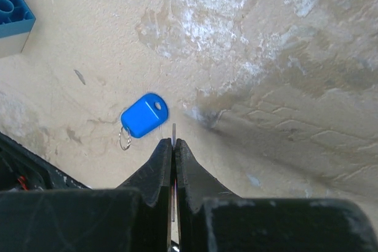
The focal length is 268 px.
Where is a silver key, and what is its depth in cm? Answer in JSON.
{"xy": [173, 130], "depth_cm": 17.5}
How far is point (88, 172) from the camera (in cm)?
28.2
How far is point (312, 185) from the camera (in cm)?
13.4
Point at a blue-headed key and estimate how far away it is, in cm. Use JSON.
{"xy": [144, 115], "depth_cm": 18.1}
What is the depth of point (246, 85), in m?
0.13
